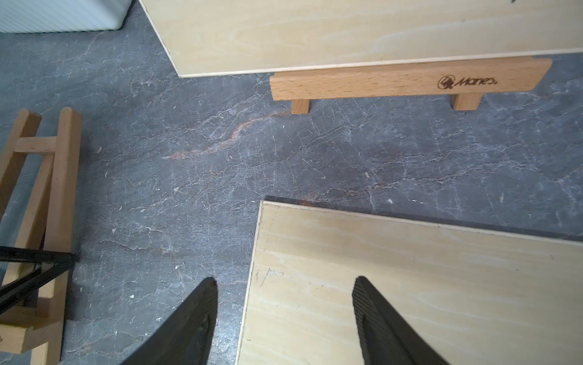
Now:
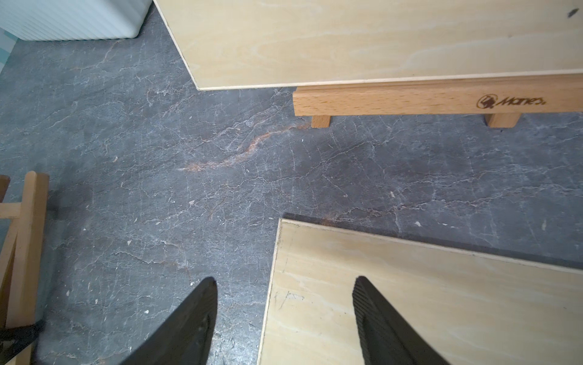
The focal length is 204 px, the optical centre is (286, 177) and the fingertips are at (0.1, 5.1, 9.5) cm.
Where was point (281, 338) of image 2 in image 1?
[262, 312]
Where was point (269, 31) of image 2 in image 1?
[245, 17]
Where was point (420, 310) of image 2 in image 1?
[390, 279]
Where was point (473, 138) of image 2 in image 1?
[440, 120]
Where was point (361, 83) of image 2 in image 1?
[334, 68]
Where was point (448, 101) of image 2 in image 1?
[412, 82]
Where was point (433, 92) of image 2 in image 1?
[397, 74]
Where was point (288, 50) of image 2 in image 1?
[264, 36]
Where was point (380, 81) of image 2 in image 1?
[351, 66]
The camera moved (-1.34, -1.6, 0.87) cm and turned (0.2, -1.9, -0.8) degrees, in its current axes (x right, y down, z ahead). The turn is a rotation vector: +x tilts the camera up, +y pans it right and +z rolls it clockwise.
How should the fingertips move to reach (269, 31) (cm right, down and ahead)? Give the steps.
In image 1: (245, 17)
Lens distortion: small
Without the rotation = (245, 17) rotated by (-0.2, 1.9, 0.8) degrees = (254, 19)
Shift in x = 254 - 269 = -15 px
Pixels from centre = 254 - 286 = -32 px
Depth = (focal length * move right - pixels from centre * move ahead) / shift = (204 * (-1.34) - (-32) * 0.87) / (-15) = (-273.36 - (-27.84)) / (-15) = -245.52 / (-15) = 16.4 cm
Right of the camera ≈ -1.4 cm
Down from the camera ≈ -11.0 cm
Offset = (right, down, depth) - fingertips = (-1.4, -11.0, 16.4) - (0.1, 5.1, 9.5) = (-1.5, -16.1, 6.9) cm
Between the fingers? no
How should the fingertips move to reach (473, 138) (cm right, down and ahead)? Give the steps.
In image 1: (440, 120)
Lens distortion: small
Without the rotation = (440, 120) rotated by (-0.2, 1.9, 0.8) degrees = (452, 122)
Shift in x = 452 - 473 = -21 px
Pixels from centre = 452 - 286 = 166 px
Depth = (focal length * move right - pixels from centre * move ahead) / shift = (204 * (-1.34) - 166 * 0.87) / (-21) = (-273.36 - 144.42) / (-21) = -417.78 / (-21) = 19.9 cm
Right of the camera ≈ 18.3 cm
Down from the camera ≈ -3.6 cm
Offset = (right, down, depth) - fingertips = (18.3, -3.6, 19.9) - (0.1, 5.1, 9.5) = (18.2, -8.7, 10.4) cm
Between the fingers? no
